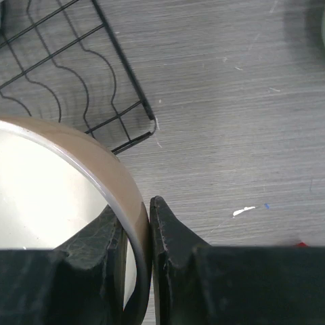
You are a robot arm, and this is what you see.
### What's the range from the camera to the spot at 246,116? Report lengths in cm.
34.6

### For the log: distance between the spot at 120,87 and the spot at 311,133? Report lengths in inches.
9.0

